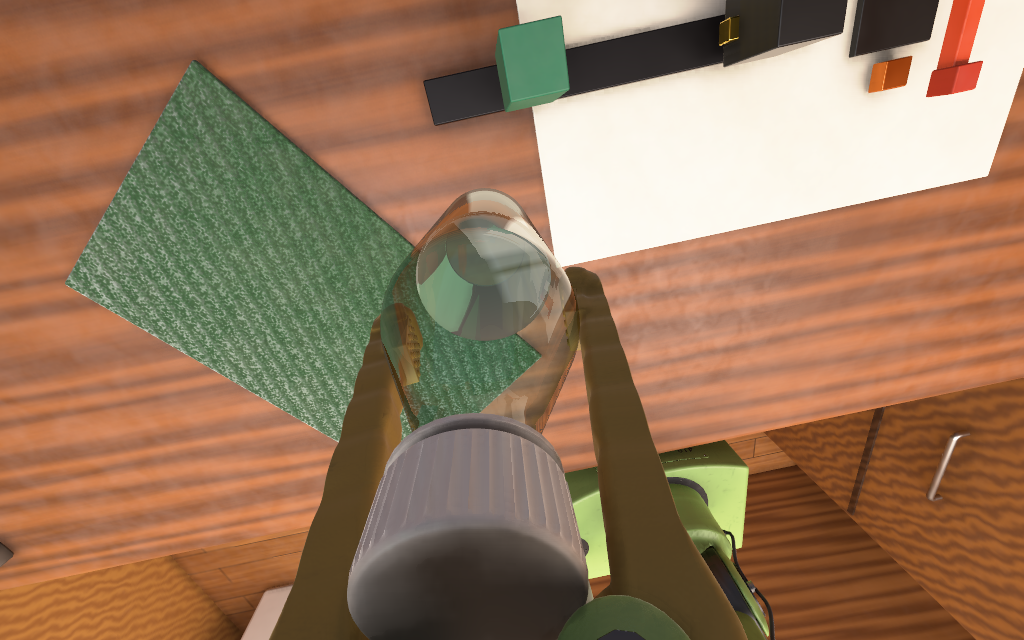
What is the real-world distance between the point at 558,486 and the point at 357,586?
2.9 cm

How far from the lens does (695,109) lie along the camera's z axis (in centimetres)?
49.3

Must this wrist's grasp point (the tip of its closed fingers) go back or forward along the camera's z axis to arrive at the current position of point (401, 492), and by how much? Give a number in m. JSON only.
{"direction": "back", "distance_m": 0.125}

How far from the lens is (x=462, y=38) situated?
0.445m

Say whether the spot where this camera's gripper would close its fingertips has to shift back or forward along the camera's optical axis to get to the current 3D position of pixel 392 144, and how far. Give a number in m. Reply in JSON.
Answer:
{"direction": "forward", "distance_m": 0.312}

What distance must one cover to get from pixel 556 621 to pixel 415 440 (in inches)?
1.26

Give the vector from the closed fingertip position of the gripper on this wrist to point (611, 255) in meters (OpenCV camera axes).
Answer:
(0.166, -0.096, 0.394)

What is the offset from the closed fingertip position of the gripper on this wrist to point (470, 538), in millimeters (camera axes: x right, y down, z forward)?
(6, 30, -131)

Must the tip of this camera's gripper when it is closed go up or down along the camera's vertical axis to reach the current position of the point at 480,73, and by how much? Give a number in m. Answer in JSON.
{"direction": "up", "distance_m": 0.297}

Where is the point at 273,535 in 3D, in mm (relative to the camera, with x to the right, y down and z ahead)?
(-1226, 1107, 1875)

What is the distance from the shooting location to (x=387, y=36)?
438 mm

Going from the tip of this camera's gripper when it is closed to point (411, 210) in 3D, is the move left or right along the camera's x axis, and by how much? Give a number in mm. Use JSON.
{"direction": "left", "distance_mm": 133}

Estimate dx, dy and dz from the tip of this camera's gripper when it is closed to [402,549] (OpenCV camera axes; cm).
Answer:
(-0.2, 3.1, -13.1)

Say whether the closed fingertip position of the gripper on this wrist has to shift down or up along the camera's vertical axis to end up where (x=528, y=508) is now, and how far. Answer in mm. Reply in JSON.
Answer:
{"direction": "down", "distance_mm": 27}

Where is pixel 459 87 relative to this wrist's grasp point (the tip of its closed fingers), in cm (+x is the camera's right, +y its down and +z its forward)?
(-5.4, -28.3, 27.8)

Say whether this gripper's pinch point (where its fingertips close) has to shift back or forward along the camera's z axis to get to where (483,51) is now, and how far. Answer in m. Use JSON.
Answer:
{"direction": "forward", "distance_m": 0.279}

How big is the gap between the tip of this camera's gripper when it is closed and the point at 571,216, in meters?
0.406

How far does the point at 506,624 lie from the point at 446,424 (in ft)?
0.092

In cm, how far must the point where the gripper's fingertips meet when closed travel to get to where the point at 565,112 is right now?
41.8

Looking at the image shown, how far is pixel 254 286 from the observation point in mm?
540
